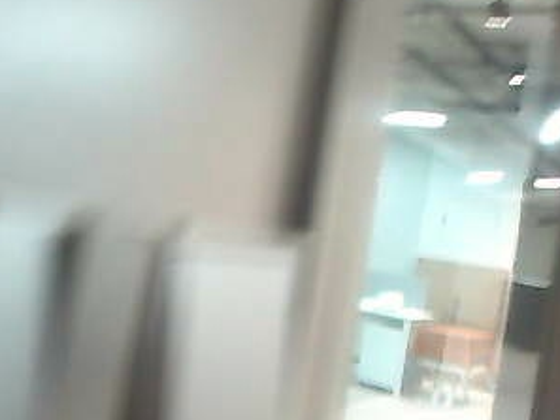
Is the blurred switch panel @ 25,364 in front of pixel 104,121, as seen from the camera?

yes

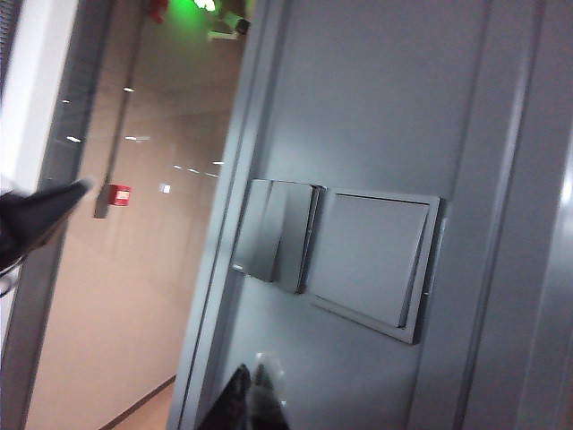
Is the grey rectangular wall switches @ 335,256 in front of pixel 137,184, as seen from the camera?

yes

